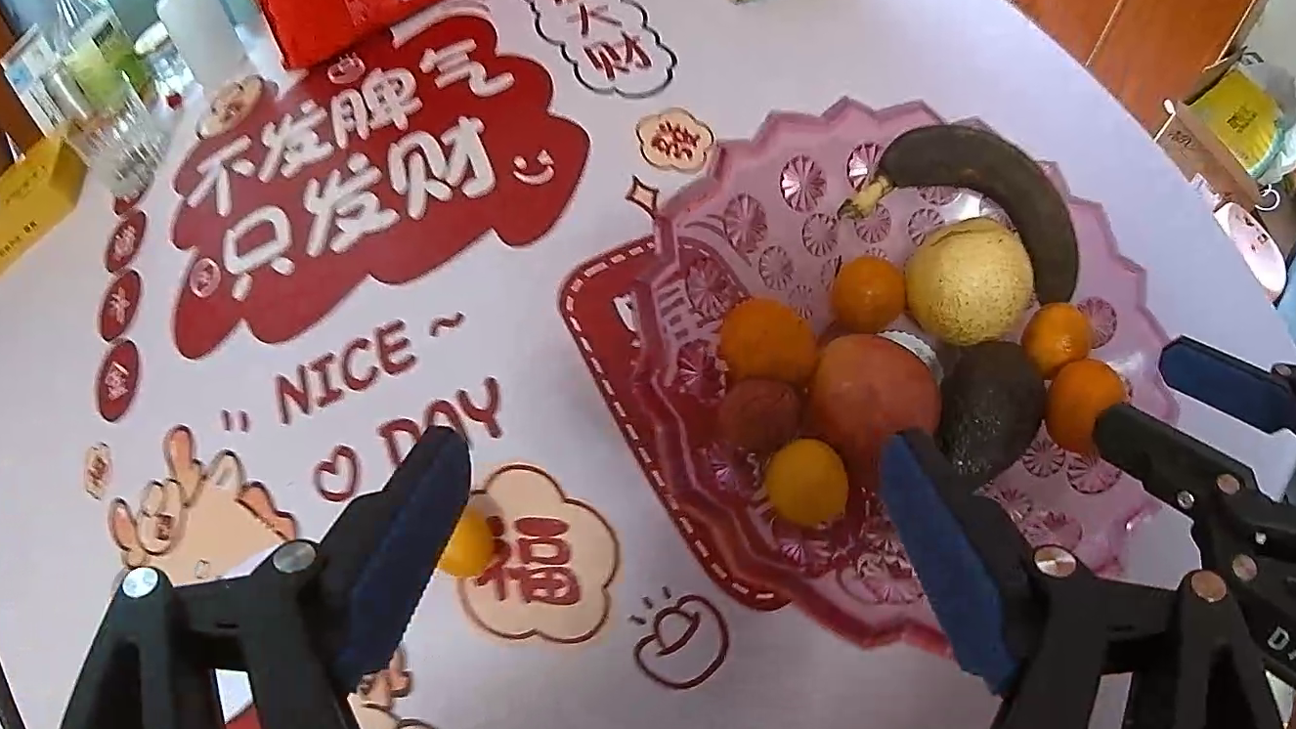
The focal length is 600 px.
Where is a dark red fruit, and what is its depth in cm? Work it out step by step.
Location: (760, 416)
Endpoints: (716, 417), (801, 417)
Span in pixels = 801 − 716 = 85 px
Physical span ≈ 3.4 cm
Distance from the camera = focal length × physical span ÷ span in pixels = 600 × 3.4 ÷ 85 = 24.0 cm
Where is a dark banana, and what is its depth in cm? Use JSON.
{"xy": [1015, 192], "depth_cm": 27.8}
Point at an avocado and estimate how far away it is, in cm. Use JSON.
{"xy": [990, 411], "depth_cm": 23.7}
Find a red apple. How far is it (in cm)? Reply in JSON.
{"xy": [873, 397], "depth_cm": 23.2}
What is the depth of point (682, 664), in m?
0.231
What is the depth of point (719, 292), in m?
0.286
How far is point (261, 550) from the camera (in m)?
0.245
